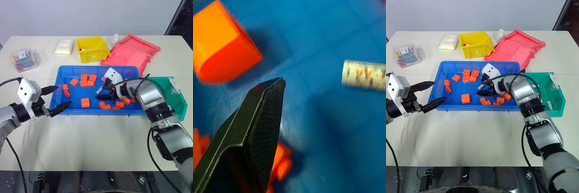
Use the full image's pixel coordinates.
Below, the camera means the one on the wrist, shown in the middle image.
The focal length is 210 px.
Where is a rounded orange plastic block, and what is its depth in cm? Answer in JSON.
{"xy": [217, 45], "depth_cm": 11.2}
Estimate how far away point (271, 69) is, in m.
0.135
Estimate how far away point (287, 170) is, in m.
0.107
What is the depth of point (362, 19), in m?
0.141
